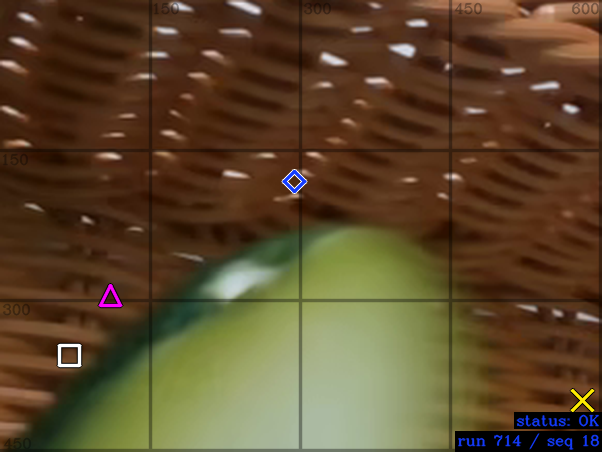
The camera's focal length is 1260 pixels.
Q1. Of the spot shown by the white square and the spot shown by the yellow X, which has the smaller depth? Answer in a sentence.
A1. The spot shown by the white square is nearer.

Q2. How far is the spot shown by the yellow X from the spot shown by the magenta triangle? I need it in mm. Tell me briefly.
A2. Estimated: 102 millimetres.

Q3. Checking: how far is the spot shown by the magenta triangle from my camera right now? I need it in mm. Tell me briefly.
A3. Roughly 206 millimetres.

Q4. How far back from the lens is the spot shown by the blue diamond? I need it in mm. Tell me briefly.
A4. Roughly 212 millimetres.

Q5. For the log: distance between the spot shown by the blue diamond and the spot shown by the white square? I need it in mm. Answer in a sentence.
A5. I get 47 millimetres.

